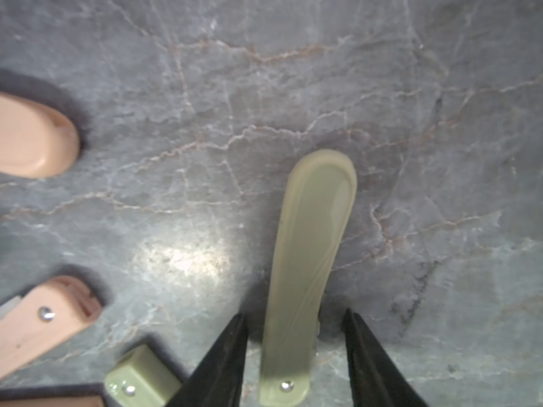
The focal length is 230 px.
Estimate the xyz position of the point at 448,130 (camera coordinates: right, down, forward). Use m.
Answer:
(0.060, -0.023, 0.072)

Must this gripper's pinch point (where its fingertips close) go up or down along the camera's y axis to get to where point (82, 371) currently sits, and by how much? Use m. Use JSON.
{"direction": "down", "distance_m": 0.018}

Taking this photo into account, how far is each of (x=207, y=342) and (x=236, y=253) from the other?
4.0cm

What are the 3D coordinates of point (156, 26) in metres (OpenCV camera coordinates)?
(-0.034, -0.050, 0.072)

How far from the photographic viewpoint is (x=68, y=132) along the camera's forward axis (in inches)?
2.99

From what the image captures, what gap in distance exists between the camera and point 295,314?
85 mm

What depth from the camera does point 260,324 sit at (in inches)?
3.77

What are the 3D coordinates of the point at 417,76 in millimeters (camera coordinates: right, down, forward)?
(47, -38, 69)

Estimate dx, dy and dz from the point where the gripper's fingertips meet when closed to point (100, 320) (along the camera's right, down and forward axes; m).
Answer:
(-0.078, -0.005, 0.004)

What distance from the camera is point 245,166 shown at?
80 millimetres

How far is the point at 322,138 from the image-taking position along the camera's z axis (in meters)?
0.076

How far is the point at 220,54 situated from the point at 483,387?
0.167 meters

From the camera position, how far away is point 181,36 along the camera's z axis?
72mm

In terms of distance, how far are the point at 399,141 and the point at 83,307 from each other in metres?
0.128

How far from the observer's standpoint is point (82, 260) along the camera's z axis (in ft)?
0.306

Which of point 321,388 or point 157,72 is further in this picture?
point 321,388

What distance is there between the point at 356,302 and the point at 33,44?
13.6 cm

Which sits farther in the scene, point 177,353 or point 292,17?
point 177,353

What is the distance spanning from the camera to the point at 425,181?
0.250 ft

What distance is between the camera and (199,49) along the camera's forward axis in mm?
72

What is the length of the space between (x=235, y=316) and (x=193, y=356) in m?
0.028

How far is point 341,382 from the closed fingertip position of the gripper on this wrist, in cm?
3.3

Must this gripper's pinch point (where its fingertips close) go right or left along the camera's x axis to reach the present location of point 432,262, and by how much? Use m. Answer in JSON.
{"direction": "right", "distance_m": 0.053}

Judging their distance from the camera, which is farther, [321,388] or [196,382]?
[321,388]

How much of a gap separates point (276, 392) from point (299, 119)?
0.100 m
